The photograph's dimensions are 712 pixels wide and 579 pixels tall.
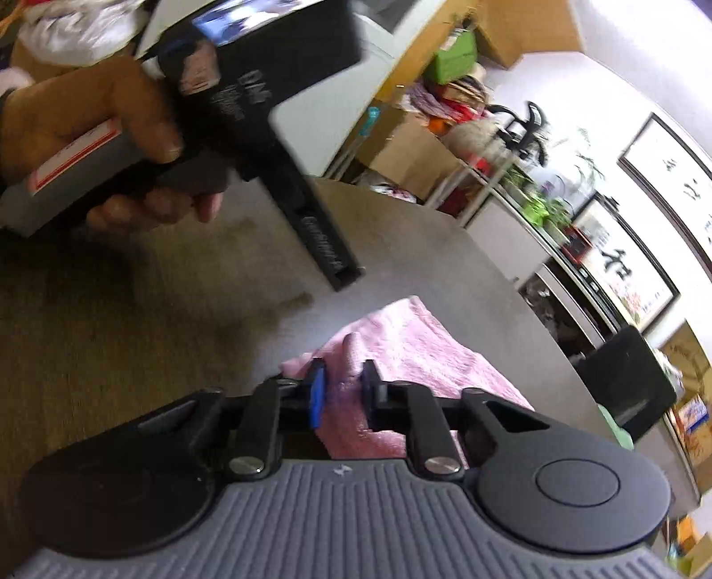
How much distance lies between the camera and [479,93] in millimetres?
1830

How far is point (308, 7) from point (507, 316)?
47.9 centimetres

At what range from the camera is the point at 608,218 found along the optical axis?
1389mm

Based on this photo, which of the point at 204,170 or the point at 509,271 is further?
the point at 509,271

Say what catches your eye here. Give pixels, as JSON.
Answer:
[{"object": "towel", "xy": [414, 352]}]

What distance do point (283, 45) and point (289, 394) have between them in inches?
4.85

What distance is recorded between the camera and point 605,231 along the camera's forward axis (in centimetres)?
154.8

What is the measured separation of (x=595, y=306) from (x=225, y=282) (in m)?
1.593

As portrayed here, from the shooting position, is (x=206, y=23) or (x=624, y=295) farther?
(x=624, y=295)

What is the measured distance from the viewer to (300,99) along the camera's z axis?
3.292 feet

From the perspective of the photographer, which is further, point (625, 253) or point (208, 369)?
point (625, 253)

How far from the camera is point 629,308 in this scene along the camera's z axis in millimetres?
1431

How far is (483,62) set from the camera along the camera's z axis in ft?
6.341

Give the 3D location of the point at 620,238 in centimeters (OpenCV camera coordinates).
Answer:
(167.9, -31.8, 148.0)

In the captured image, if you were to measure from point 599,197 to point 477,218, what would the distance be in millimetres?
926

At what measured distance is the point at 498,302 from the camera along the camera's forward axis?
482 millimetres

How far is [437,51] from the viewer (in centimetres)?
151.7

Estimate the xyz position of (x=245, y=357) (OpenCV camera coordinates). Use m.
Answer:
(-0.056, 0.038, 0.178)
